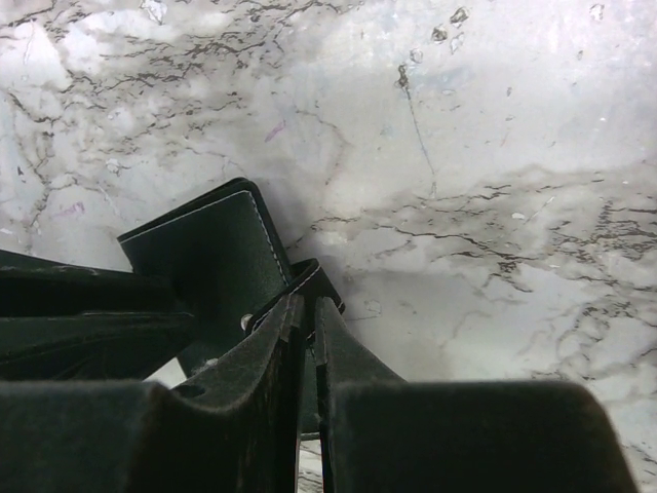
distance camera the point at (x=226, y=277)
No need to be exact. Approx. 18 cm
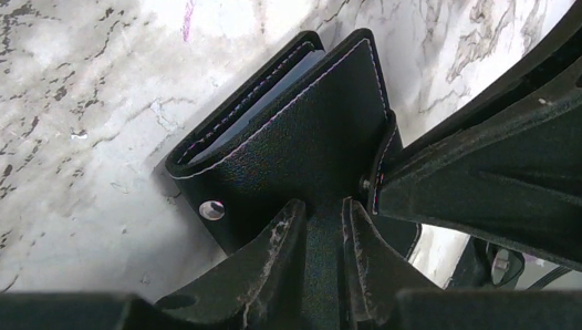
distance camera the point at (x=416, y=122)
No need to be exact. Approx. 23 cm
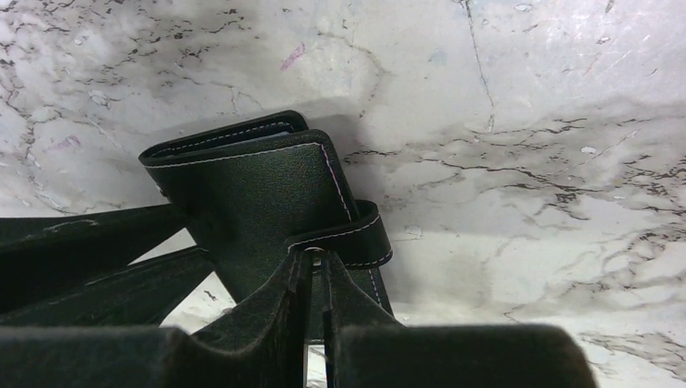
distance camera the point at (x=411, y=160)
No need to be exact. Approx. 13 cm
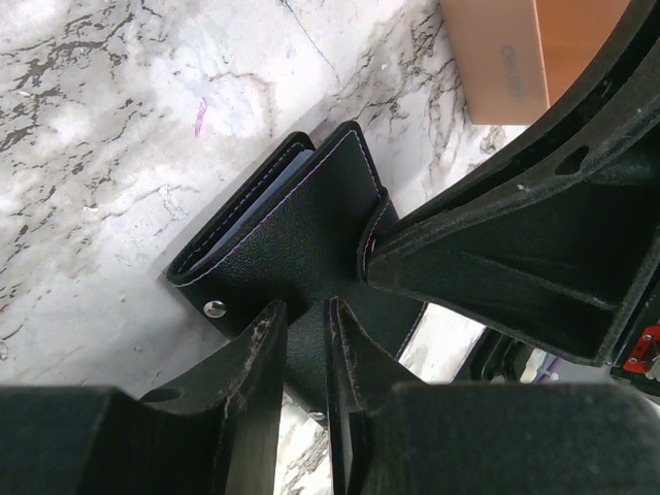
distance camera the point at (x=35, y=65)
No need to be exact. Approx. 10 cm
